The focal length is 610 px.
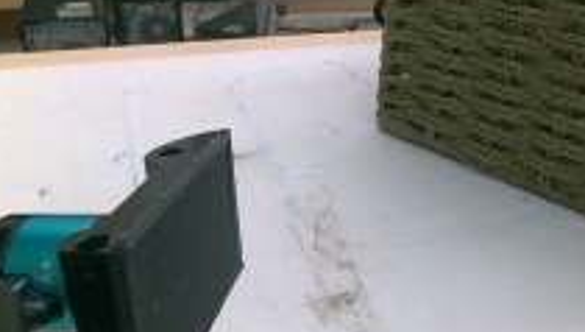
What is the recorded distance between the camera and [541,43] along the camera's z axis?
0.712ft

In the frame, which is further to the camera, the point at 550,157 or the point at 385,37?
the point at 385,37

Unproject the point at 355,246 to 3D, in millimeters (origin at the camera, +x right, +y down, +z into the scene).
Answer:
(23, 28, 212)

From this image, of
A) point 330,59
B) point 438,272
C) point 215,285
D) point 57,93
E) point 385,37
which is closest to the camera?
point 215,285

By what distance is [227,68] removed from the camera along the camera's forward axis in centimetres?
35.6

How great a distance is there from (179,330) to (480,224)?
0.160 meters

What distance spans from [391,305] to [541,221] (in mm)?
76

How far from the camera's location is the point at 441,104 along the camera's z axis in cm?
25.8

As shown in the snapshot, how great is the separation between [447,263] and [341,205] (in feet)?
0.165

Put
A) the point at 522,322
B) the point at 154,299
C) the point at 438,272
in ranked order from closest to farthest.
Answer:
the point at 154,299
the point at 522,322
the point at 438,272

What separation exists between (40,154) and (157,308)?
0.213 m

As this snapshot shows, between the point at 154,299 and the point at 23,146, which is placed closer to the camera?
the point at 154,299

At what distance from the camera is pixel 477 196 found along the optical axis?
0.237 m

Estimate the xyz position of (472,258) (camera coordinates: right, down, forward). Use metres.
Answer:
(0.063, 0.032, 0.205)

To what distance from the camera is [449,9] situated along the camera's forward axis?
243mm

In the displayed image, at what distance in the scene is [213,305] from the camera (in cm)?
9.9

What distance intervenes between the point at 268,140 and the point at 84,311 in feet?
0.681

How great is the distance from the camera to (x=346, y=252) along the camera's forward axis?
211mm

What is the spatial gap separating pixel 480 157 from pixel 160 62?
0.201 m

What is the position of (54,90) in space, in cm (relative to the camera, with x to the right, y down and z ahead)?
(-11.7, -3.8, 32.9)

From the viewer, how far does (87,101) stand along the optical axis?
1.044 feet

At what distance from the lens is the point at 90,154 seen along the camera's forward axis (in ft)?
0.893
